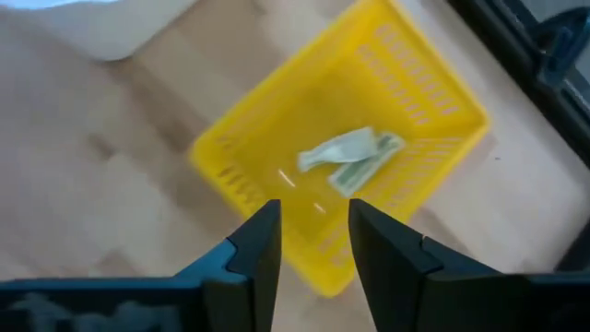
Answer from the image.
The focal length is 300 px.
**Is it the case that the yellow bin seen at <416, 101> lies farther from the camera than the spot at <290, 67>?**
Yes

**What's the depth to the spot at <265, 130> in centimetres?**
21.7

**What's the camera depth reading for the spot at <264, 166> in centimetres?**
21.6

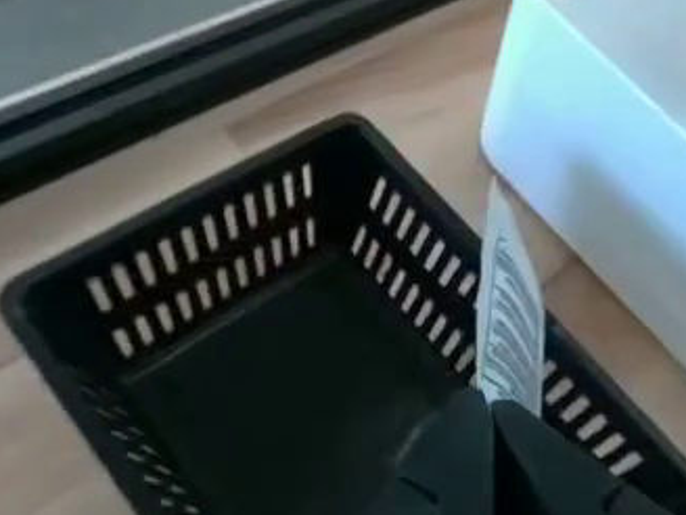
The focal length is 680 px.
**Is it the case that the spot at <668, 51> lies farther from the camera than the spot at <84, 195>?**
Yes

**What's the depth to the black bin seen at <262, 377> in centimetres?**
21.9

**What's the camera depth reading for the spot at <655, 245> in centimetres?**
21.8

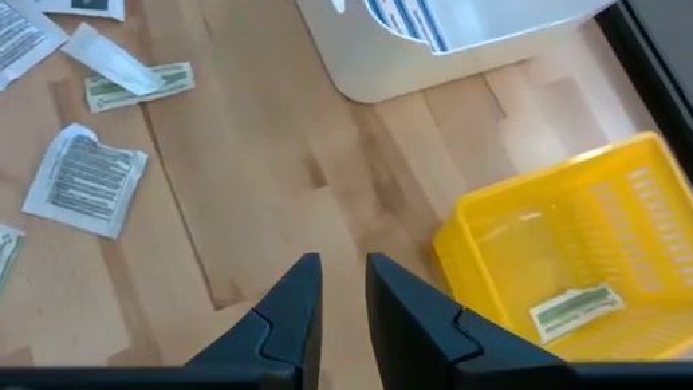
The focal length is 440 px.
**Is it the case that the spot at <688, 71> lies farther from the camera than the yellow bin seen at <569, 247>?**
Yes

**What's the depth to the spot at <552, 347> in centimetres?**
27.4

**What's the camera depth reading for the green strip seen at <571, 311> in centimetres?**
28.4

